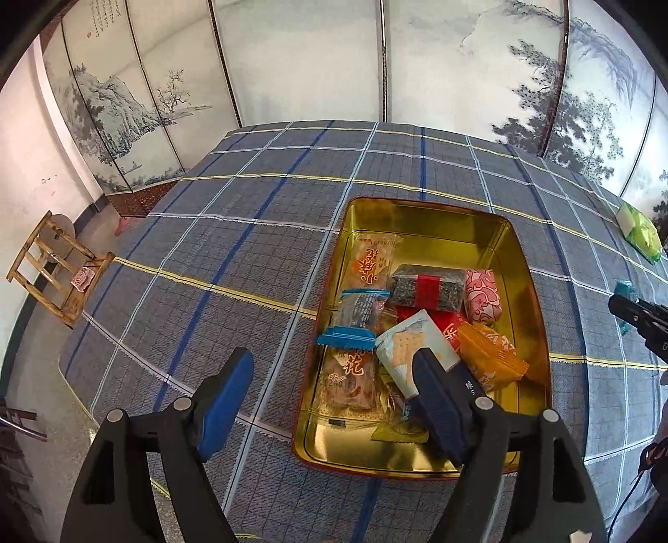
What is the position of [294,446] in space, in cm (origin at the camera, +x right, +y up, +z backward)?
(-2.2, -9.4, -12.7)

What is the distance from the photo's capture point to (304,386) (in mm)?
148

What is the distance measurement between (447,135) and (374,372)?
523mm

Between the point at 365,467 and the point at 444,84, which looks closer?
the point at 365,467

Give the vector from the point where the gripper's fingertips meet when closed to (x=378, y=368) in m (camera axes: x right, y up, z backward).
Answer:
(0.033, -0.026, -0.046)

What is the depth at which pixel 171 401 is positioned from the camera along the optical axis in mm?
189

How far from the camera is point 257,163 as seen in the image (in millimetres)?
421

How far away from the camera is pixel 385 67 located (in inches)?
19.47

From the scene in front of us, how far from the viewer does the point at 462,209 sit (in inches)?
9.11

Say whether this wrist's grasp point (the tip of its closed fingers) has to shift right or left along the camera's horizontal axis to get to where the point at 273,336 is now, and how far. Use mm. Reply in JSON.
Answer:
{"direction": "left", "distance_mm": 53}

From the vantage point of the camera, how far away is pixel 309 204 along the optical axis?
32.7 cm

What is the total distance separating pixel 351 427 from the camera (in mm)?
172

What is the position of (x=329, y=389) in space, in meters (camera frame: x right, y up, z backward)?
(-0.002, -0.075, -0.172)

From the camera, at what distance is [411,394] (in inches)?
5.80

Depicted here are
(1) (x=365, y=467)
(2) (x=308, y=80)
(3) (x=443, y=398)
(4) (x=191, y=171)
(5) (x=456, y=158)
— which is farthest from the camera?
(2) (x=308, y=80)

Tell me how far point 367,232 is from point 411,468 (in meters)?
0.233

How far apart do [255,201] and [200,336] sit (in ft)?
0.684

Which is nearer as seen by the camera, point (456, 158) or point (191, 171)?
point (456, 158)

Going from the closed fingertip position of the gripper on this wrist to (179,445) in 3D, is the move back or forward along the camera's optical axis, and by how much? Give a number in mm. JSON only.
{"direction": "back", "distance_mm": 79}

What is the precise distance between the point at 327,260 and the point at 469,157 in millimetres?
363

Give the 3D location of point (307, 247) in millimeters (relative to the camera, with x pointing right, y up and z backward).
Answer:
(-28, 41, -283)

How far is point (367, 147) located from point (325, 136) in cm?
10.5

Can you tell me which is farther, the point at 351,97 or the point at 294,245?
the point at 351,97

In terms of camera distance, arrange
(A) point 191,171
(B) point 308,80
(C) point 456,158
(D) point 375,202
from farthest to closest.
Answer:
(B) point 308,80 → (A) point 191,171 → (C) point 456,158 → (D) point 375,202

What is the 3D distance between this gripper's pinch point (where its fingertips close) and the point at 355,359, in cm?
5.5

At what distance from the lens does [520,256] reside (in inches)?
7.62

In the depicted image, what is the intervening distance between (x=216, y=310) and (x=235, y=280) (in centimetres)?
3.9
